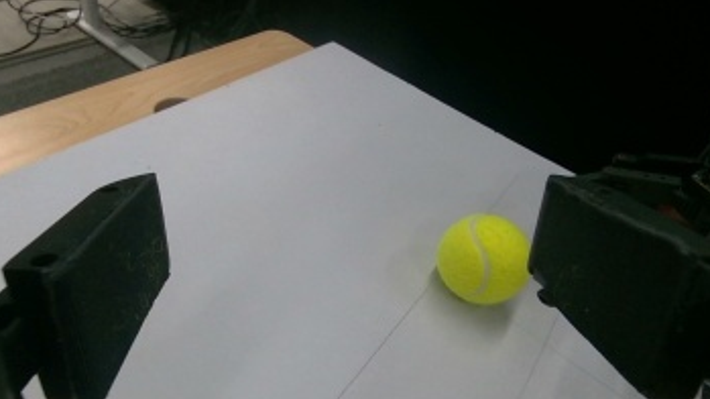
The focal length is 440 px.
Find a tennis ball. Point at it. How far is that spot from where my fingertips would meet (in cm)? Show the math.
Where the fingertips would meet: pixel (340, 217), depth ~ 10.8 cm
Tennis ball: pixel (485, 245), depth ~ 30.2 cm
Forward = object depth - fingertip depth = 30.2 - 10.8 = 19.4 cm
Right of the fingertips ~ 10.8 cm
Down from the fingertips ~ 1.1 cm
Distance = sqrt(forward**2 + right**2 + down**2) = sqrt(19.4**2 + 10.8**2 + 1.1**2) = 22.2 cm
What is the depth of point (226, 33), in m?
1.734
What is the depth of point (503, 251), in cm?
30.0
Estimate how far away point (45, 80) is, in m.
1.527
